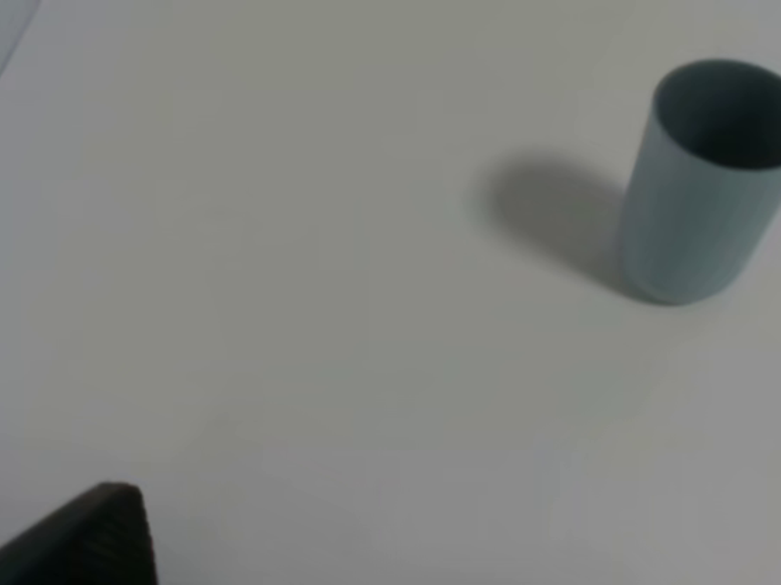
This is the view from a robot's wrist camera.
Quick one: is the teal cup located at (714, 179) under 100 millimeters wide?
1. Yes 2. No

1

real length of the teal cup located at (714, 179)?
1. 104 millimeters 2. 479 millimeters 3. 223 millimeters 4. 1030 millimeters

1

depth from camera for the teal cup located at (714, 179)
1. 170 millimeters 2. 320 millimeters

2

